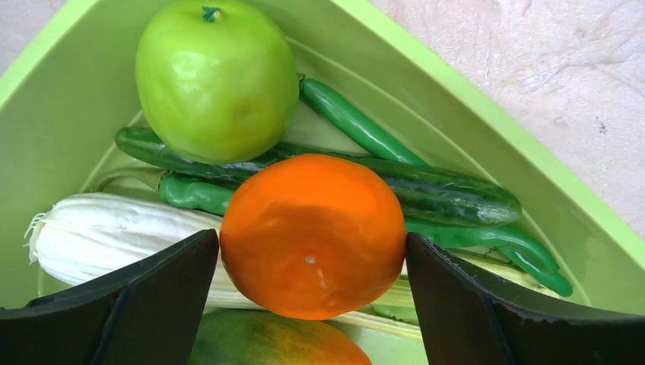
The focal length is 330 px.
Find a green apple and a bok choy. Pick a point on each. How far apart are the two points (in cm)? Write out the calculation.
Green apple: pixel (216, 80), depth ≈ 13.8 cm
Bok choy: pixel (99, 239), depth ≈ 17.7 cm
Difference across the image ≈ 10.7 cm
Depth difference = 17.7 - 13.8 = 3.9 cm
Total distance = sqrt(difference across the image^2 + depth difference^2) = sqrt(10.7^2 + 3.9^2) = 11.4 cm
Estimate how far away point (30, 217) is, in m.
0.187
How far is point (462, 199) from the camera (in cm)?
16.8
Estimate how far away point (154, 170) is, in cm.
20.7
